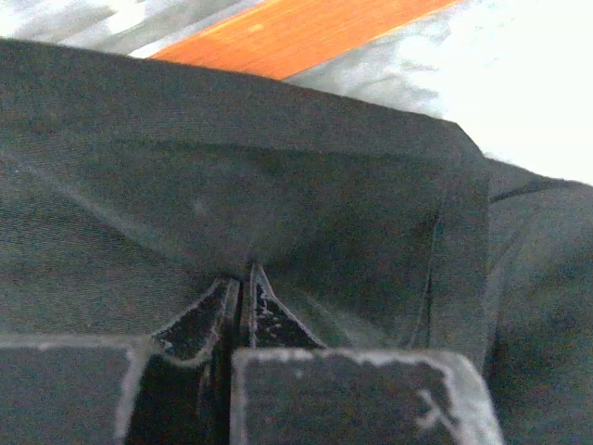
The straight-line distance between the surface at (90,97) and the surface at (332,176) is 8.4 cm.
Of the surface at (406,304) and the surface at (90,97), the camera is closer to the surface at (90,97).
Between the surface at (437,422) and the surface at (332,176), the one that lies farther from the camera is the surface at (332,176).
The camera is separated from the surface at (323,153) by 14.2 cm.
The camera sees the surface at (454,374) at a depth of 3.4 cm.
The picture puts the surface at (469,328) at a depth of 17.6 cm.
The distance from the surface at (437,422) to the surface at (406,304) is 14.5 cm.
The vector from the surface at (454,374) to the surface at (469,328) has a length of 15.8 cm.
